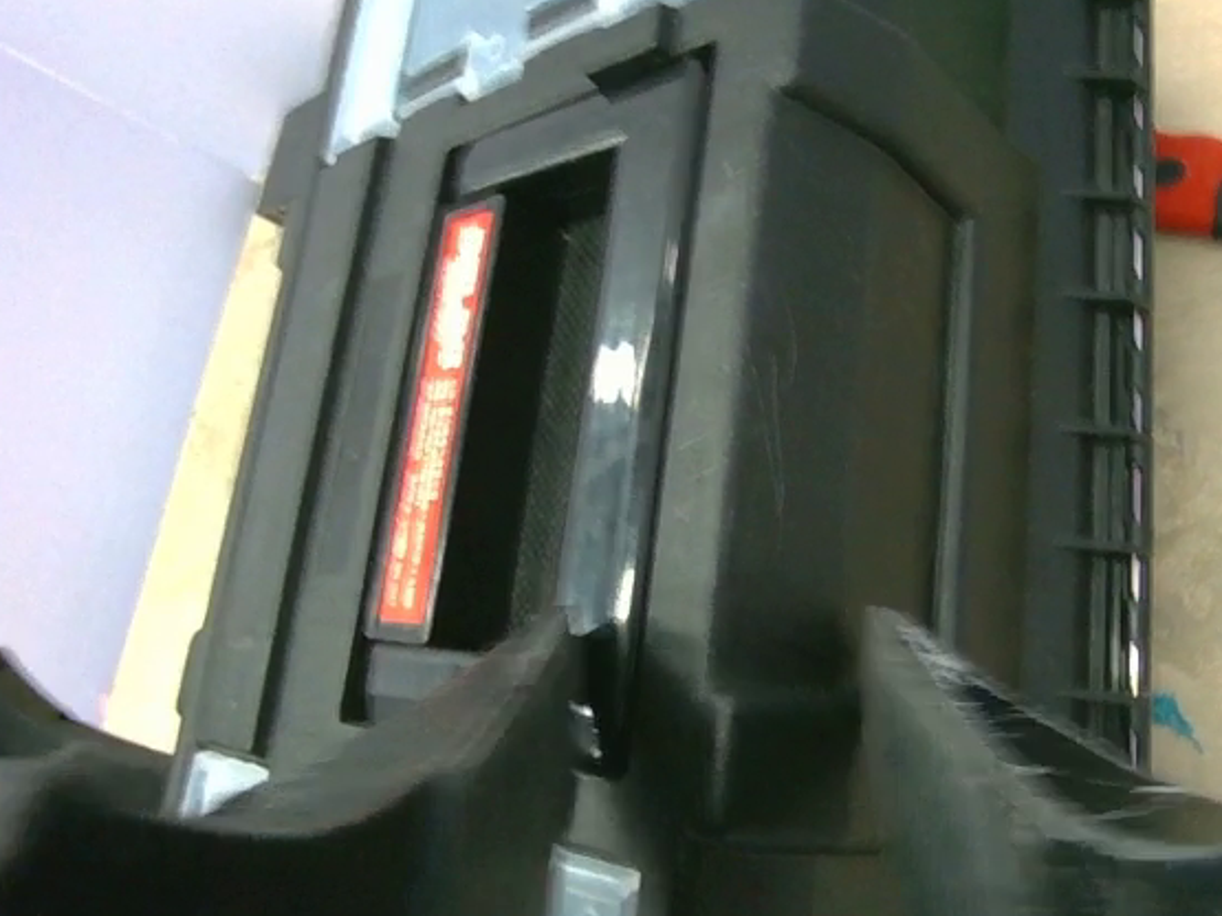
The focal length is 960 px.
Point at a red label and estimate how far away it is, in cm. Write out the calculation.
Location: (417, 531)
Edges: (399, 625), (471, 208)
Apparent size = sqrt((471 - 399)^2 + (625 - 208)^2) = 423 px
Real size: about 8.7 cm
Distance from the camera = focal length * real size / apparent size = 960 * 8.7 / 423 = 19.7 cm
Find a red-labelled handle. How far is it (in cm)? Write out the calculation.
Location: (1201, 168)
Edges: (1201, 236), (1215, 136)
Apparent size = sqrt((1215 - 1201)^2 + (236 - 136)^2) = 101 px
Real size: about 3.3 cm
Distance from the camera = focal length * real size / apparent size = 960 * 3.3 / 101 = 31.4 cm
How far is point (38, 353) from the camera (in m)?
0.791
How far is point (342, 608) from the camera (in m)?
0.196
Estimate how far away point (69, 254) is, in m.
0.811
